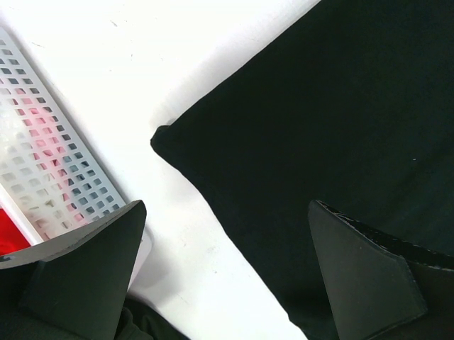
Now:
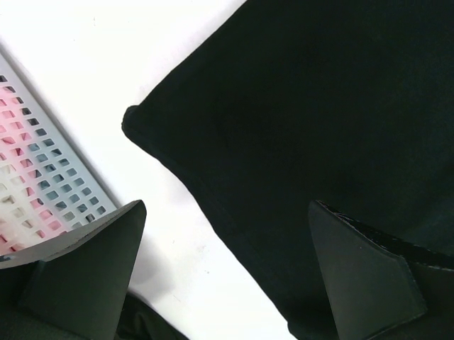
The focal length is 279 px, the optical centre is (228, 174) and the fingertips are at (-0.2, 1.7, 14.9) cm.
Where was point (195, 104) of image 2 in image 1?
[216, 126]
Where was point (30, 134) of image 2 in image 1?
[64, 147]
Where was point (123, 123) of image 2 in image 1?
[152, 139]
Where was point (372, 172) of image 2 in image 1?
[355, 179]
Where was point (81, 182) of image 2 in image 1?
[105, 190]
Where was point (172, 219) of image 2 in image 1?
[185, 224]
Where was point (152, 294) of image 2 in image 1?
[160, 297]
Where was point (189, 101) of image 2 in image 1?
[211, 123]
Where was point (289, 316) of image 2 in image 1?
[288, 306]
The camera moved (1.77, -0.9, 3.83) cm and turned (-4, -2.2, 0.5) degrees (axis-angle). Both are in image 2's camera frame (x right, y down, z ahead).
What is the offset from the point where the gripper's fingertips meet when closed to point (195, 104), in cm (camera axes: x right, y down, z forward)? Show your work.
In image 1: (216, 126)
Lens distortion: small
Corrected for the turn = (216, 126) rotated by (4, 2.2, -0.5) degrees = (226, 106)
Shift in x = 226 - 195 = 31 px
Pixels from centre = 226 - 228 = -2 px
Depth = (focal length * move right - pixels from centre * move ahead) / shift = (279 * 1.77 - (-2) * 3.83) / 31 = (493.83 - (-7.66)) / 31 = 501.49 / 31 = 16.2 cm
Right of the camera = (x - centre x) * depth / focal length = (195 - 228) * 16.2 / 279 = -1.9 cm
Down from the camera = (y - centre y) * depth / focal length = (104 - 174) * 16.2 / 279 = -4.1 cm
Offset = (right, down, depth) - fingertips = (-1.9, -4.1, 16.2) - (-0.2, 1.7, 14.9) = (-1.7, -5.8, 1.3) cm
Between the fingers? no
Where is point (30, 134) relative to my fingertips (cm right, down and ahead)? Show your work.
In image 1: (64, 147)
Lens distortion: small
Corrected for the turn = (64, 147) rotated by (4, 2.2, -0.5) degrees = (76, 129)
Shift in x = 76 - 30 = 46 px
Pixels from centre = 76 - 228 = -152 px
Depth = (focal length * move right - pixels from centre * move ahead) / shift = (279 * 1.77 - (-152) * 3.83) / 46 = (493.83 - (-582.16)) / 46 = 1075.99 / 46 = 23.4 cm
Right of the camera ~ -16.8 cm
Down from the camera ~ -3.4 cm
Offset = (right, down, depth) - fingertips = (-16.8, -3.4, 23.4) - (-0.2, 1.7, 14.9) = (-16.6, -5.1, 8.5) cm
Between the fingers? no
